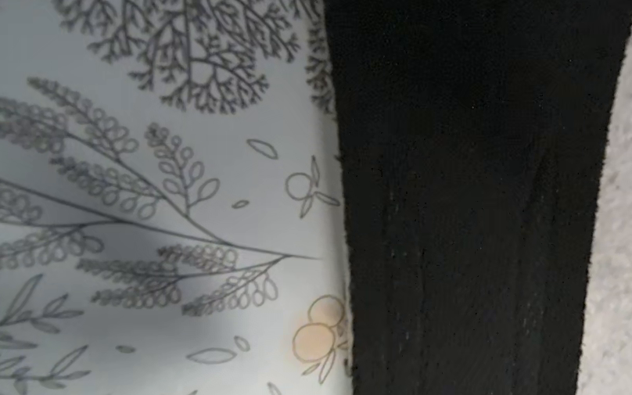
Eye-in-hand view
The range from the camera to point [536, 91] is 4.7 inches.
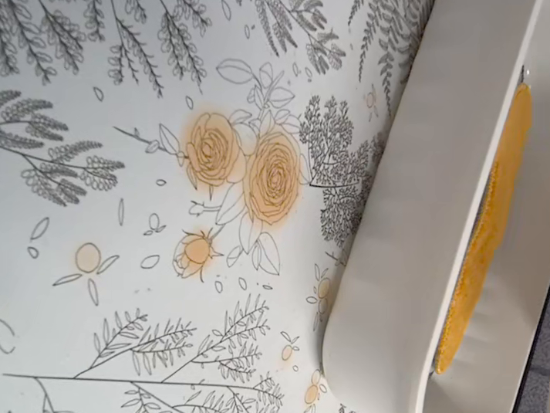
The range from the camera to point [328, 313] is 11.8 inches.
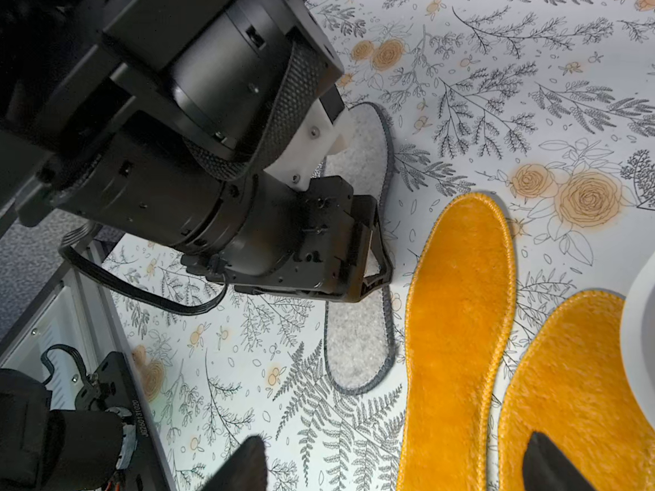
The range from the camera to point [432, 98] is 13.5 inches.
